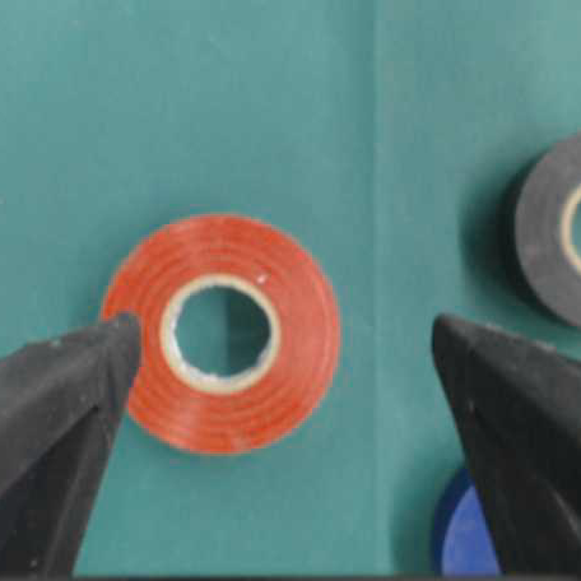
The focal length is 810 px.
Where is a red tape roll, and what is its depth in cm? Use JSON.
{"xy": [203, 413], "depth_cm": 25.2}
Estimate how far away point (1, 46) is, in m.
0.269
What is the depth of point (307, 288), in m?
0.254
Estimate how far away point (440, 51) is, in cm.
27.6
